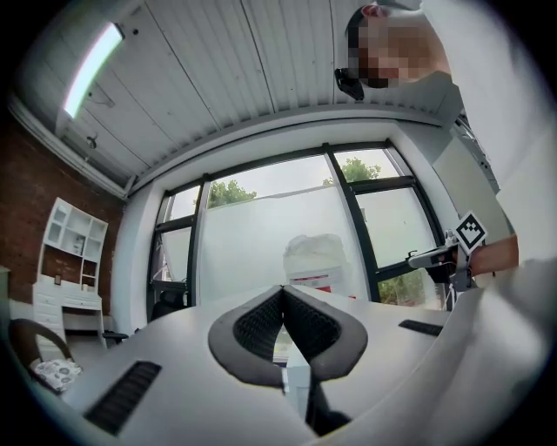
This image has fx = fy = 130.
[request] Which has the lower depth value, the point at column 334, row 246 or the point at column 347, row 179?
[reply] The point at column 334, row 246, it seems.
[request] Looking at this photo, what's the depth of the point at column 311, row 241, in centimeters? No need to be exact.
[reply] I'd say 49 centimeters.
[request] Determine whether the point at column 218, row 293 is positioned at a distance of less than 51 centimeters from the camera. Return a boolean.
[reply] false
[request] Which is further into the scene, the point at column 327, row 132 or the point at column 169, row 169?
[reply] The point at column 169, row 169, it's more distant.
